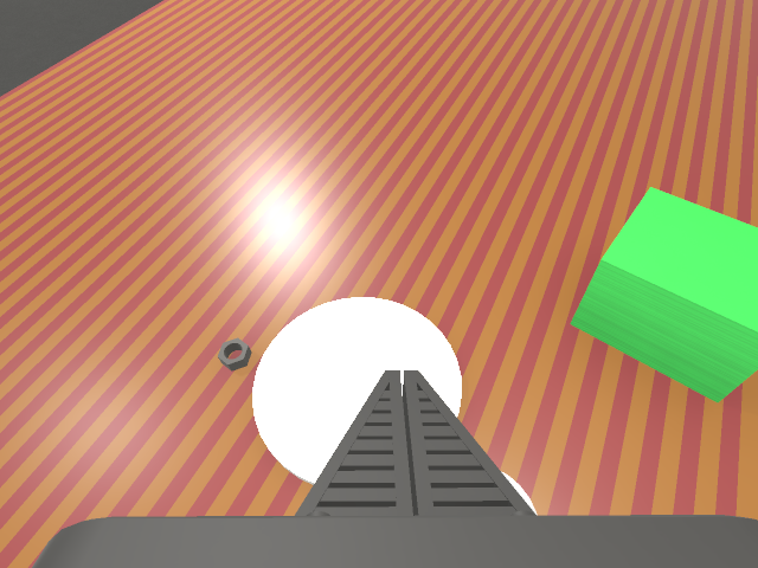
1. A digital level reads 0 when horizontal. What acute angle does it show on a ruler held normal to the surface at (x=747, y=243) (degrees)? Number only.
90
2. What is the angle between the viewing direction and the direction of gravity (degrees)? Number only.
38
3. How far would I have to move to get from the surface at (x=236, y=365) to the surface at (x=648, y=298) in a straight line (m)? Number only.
0.18
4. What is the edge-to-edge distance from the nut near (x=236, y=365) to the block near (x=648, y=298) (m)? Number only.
0.16
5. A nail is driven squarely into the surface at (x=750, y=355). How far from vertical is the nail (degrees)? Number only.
90
